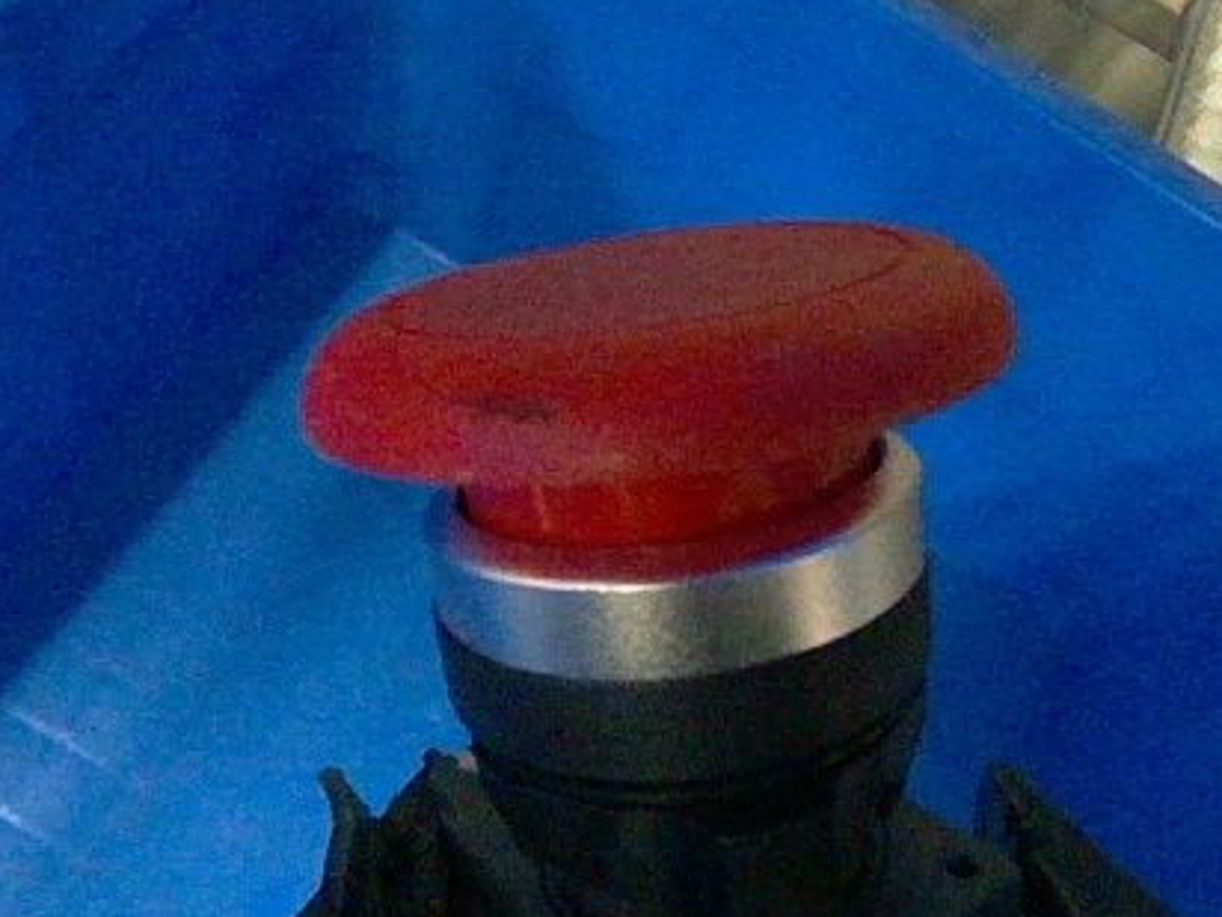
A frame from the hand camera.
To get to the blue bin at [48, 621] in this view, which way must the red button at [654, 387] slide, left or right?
left
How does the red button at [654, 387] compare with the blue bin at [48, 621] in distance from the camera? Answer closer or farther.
closer
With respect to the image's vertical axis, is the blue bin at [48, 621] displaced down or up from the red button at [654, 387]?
down
